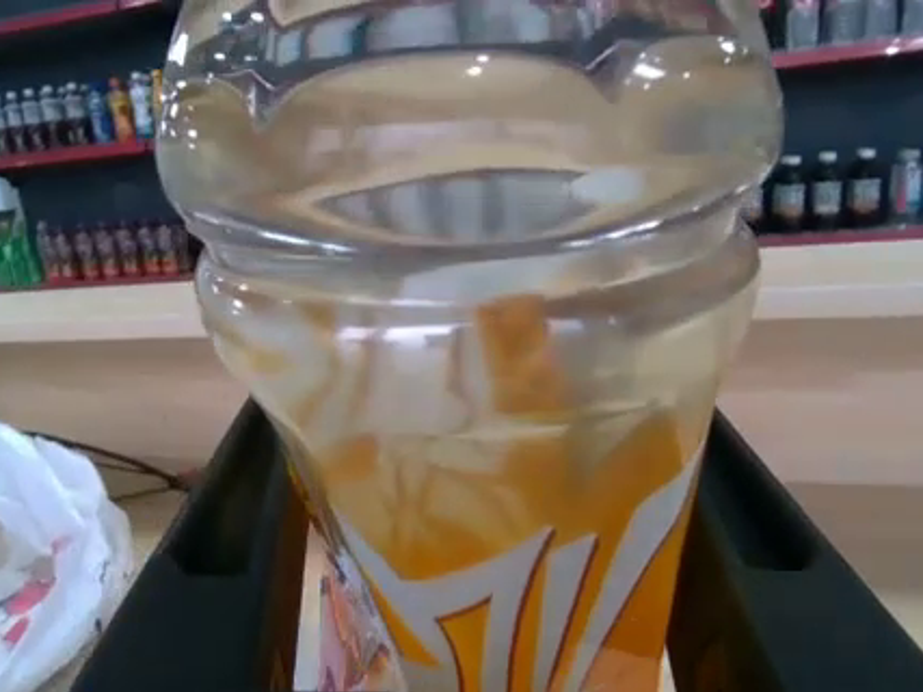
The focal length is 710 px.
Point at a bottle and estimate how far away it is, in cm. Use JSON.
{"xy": [826, 187], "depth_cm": 168.0}
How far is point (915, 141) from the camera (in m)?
1.755
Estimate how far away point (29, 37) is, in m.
2.058
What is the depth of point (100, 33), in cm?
204.4
